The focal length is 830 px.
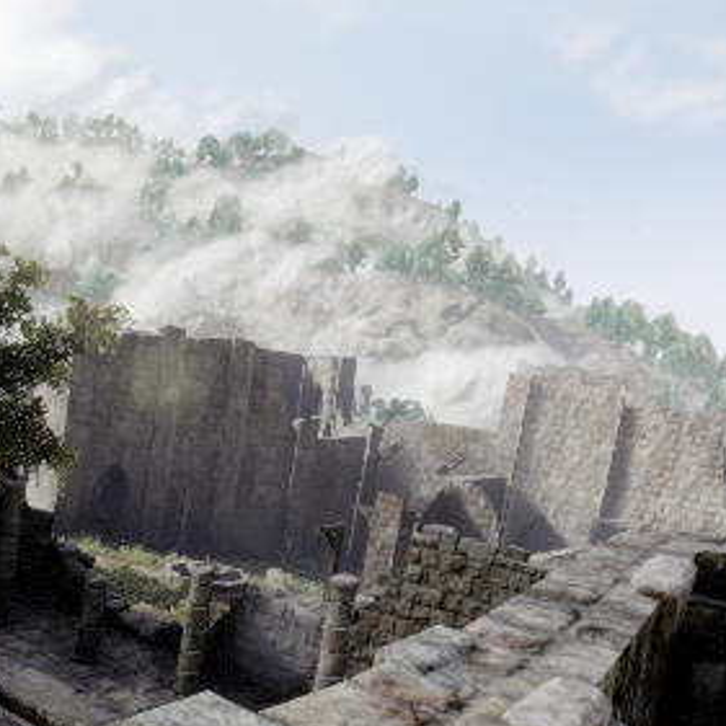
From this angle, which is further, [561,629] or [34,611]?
[34,611]

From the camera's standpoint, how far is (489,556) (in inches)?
685

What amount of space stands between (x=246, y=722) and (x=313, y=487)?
49.5m

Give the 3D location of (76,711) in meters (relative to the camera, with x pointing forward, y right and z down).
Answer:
(15.70, -5.94, 7.26)

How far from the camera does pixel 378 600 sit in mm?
18647

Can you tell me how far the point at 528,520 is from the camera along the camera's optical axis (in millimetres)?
49397

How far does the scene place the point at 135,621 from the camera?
873 inches

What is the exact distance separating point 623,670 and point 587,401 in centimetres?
4608

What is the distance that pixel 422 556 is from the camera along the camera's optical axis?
18131 millimetres

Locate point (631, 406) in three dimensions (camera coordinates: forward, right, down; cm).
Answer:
(4776, 1398, 273)

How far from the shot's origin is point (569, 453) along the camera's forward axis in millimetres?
48796

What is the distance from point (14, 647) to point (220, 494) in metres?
27.7

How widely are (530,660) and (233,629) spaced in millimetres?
17995

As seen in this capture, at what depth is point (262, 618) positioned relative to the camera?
19700mm

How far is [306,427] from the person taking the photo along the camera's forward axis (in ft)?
164

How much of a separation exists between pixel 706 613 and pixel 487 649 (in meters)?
3.38

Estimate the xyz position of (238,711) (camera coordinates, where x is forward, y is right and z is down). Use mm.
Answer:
(2071, -326, 928)

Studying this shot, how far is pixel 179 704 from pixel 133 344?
144 ft

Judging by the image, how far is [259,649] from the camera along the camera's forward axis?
19.7 m
